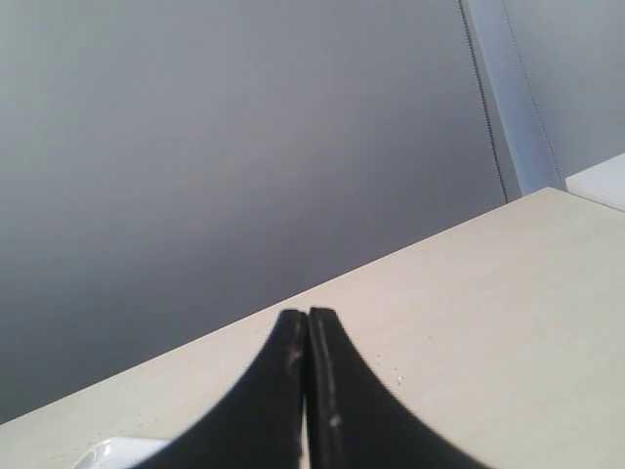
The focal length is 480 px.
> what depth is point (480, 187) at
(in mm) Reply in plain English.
It's roughly 1027 mm from the lens.
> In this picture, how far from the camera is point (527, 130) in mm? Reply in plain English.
Close to 989 mm.
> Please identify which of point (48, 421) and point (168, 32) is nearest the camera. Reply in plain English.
Point (48, 421) is closer.
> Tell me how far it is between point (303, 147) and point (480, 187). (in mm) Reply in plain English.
approx 392 mm
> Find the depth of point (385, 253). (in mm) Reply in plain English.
Roughly 1029 mm.
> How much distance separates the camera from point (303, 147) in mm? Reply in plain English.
Estimated at 945 mm.
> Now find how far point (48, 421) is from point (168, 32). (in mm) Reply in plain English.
Somewhere around 640 mm.
